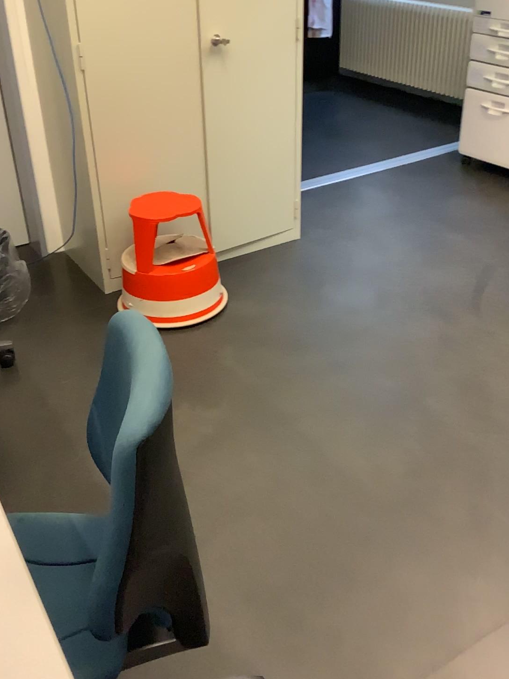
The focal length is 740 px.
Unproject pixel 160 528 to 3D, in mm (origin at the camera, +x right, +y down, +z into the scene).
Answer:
(-144, 287, 1160)

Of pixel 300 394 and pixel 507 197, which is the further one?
pixel 507 197

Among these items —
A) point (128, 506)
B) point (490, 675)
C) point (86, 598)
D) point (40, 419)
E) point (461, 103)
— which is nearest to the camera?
point (128, 506)

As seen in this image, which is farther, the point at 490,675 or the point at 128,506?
the point at 490,675

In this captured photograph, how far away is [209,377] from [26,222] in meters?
1.46

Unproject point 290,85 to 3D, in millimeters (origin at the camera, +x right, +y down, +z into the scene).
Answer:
(154, -1101, 3169)

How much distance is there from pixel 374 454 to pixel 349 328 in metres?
0.72

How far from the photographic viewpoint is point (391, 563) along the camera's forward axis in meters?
1.87

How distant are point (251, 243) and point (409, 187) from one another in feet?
3.91

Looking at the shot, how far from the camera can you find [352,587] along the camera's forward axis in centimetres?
180

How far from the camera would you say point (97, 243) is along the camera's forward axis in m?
3.07

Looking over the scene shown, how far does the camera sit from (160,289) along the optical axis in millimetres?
2806

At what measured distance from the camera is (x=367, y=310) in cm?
294

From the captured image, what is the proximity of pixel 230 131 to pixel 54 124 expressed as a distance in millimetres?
714

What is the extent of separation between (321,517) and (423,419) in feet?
1.77

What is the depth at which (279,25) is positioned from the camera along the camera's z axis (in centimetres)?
298

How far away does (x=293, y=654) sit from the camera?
65.3 inches

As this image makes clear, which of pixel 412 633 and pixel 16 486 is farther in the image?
pixel 16 486

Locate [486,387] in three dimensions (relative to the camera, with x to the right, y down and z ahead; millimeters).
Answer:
(769, 159, 2478)

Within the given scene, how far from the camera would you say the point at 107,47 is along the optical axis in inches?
103

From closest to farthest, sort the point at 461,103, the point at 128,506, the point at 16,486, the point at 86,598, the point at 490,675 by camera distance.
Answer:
the point at 128,506 < the point at 86,598 < the point at 490,675 < the point at 16,486 < the point at 461,103

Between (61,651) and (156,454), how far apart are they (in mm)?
341

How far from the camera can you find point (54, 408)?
2.42 m
